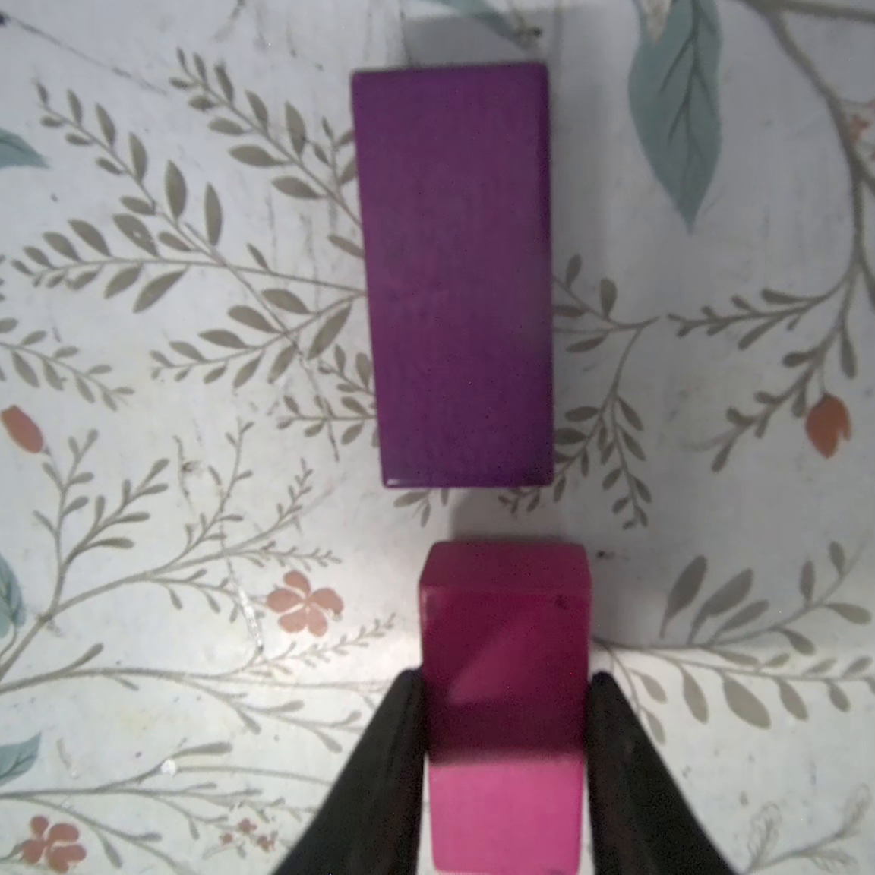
> To widen the gap from the pink block @ [503, 633], which vertical direction should the gripper move in the picture? Answer in JSON.
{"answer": "down"}
> camera frame: the location of the purple block @ [460, 279] relative to the pink block @ [503, 633], as left/right, up/down, forward/back distances? Answer in centimetres. Use signs: + is right and up and forward. Answer in JSON.
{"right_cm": -0.6, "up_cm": 5.4, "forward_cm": -0.7}
